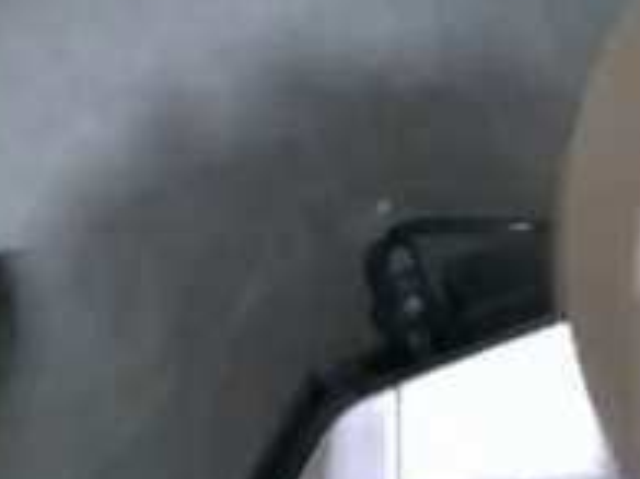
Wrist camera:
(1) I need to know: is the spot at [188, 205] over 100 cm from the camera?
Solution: nope
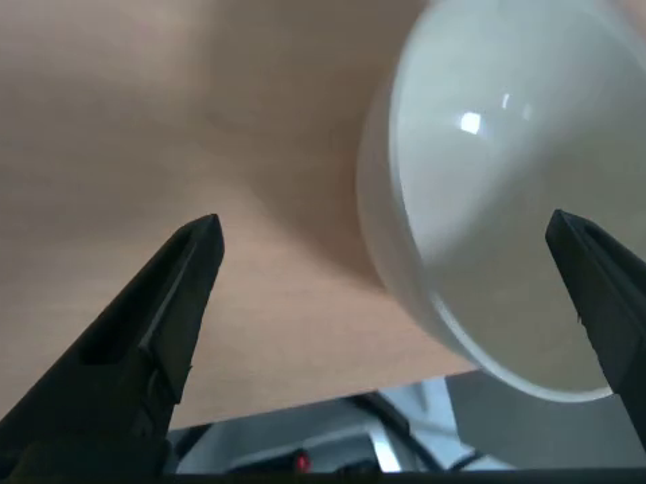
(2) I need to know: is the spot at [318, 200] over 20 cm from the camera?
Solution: nope
